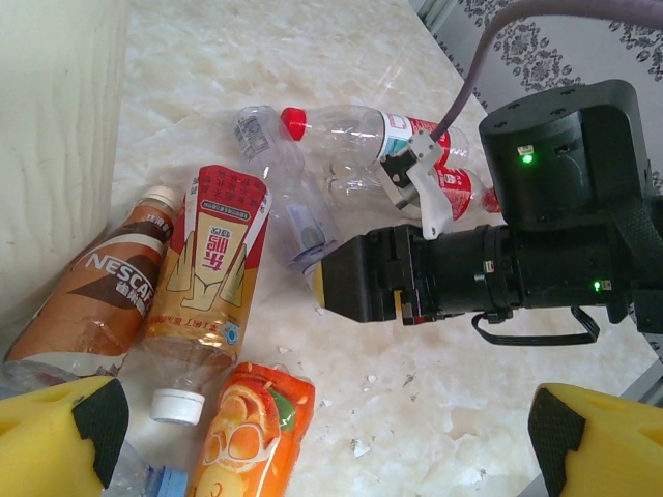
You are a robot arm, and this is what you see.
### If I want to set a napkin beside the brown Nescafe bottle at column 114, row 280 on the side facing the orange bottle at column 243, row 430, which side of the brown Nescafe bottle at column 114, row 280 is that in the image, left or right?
Right.

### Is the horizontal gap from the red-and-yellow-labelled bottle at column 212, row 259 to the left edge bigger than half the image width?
No.

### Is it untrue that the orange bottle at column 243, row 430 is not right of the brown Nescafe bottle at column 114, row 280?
Yes.

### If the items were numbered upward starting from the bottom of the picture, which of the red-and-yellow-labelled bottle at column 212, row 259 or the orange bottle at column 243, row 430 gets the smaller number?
The orange bottle.

